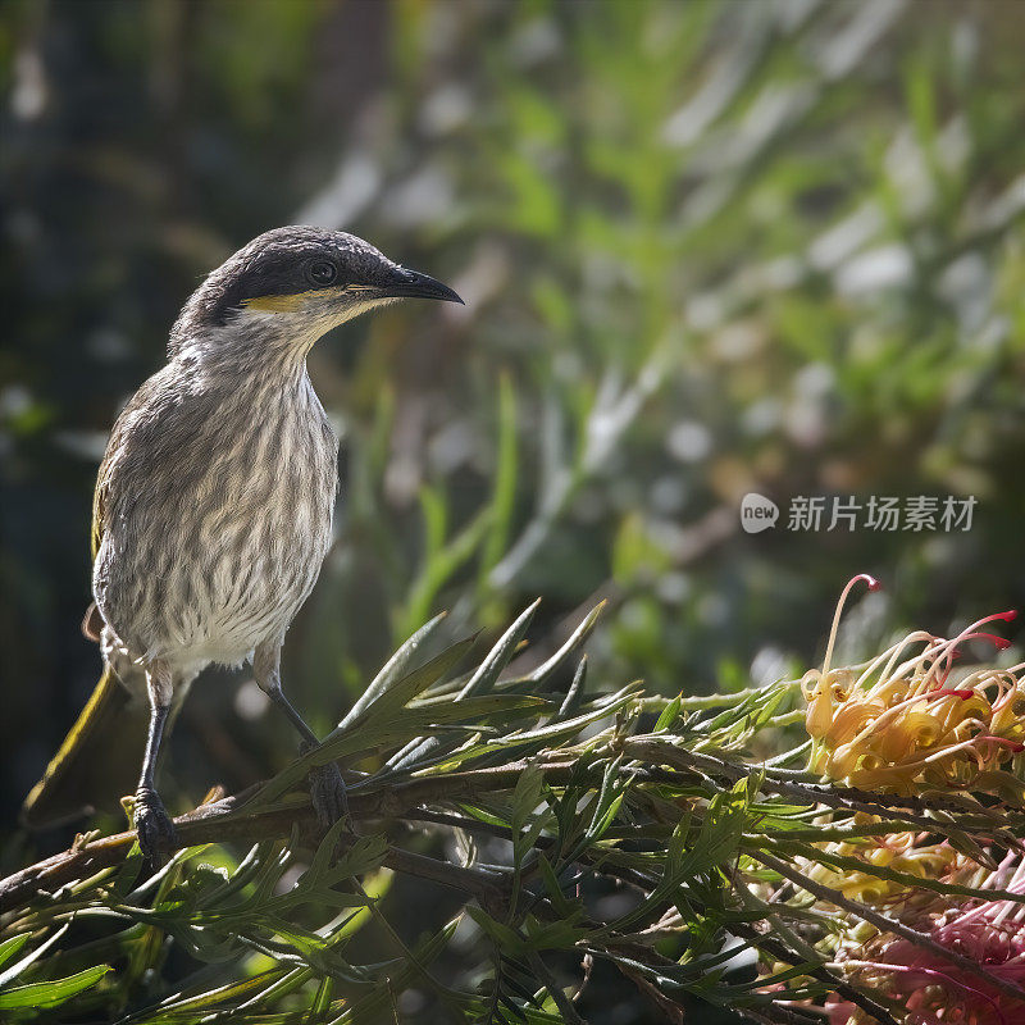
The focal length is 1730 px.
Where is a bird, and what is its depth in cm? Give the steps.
Location: (222, 497)
Edges: (140, 846), (309, 226)
Size in the image = sqrt((309 - 140)^2 + (846 - 226)^2) = 643 px
Real size ≈ 12.5 cm
Distance from the camera = focal length * real size / size in the image = 1730 * 12.5 / 643 = 33.6 cm
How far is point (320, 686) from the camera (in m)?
0.395
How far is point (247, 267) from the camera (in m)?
0.328
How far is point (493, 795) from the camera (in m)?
0.283
